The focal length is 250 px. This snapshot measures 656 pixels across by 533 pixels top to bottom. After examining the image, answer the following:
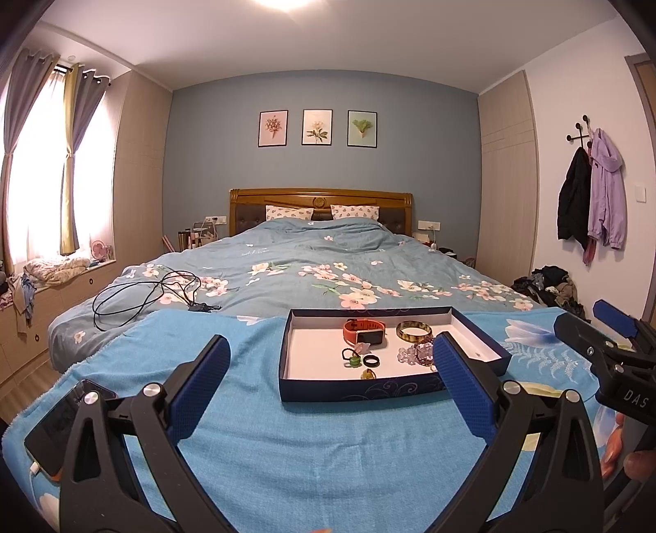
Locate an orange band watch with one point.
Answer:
(365, 330)

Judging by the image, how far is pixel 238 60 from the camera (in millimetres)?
1762

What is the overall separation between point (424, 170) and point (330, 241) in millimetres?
1370

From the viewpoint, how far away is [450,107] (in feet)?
7.12

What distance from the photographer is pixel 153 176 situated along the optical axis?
2.15 metres

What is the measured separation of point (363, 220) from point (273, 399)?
199.0cm

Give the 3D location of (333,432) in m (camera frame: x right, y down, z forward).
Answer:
(0.002, 0.158, 0.200)

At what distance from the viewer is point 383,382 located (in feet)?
0.79

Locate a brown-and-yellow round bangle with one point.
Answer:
(414, 331)

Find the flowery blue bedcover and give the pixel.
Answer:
(328, 263)

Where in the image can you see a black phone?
[58, 431]

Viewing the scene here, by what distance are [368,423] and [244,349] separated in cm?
19.6

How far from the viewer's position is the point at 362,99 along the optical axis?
2.17m

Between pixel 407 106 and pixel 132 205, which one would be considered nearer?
pixel 132 205

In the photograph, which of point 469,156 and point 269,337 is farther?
point 469,156

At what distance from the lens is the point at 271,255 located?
1.12m

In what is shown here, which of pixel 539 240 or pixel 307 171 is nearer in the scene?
pixel 539 240

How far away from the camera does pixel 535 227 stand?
1.57m

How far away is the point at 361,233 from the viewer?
199.4 cm

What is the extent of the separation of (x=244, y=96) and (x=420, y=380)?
9.468 feet

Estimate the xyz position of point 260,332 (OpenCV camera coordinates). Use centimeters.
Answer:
(-11.0, 10.6, 37.3)

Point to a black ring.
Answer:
(371, 362)
